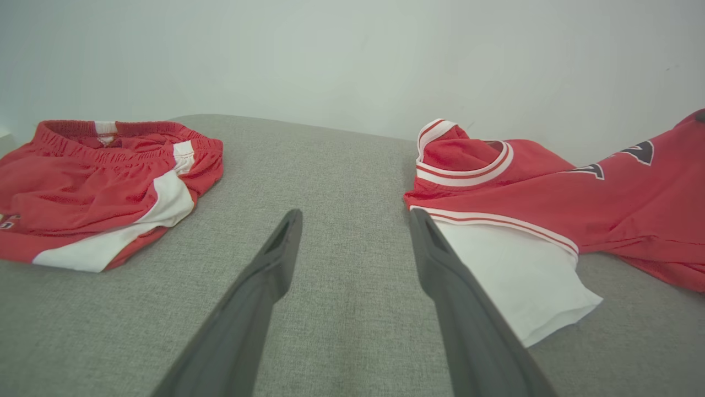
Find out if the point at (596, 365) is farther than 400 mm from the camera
No
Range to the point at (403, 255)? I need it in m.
About 0.232 m
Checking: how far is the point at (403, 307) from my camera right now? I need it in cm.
About 19.6 cm
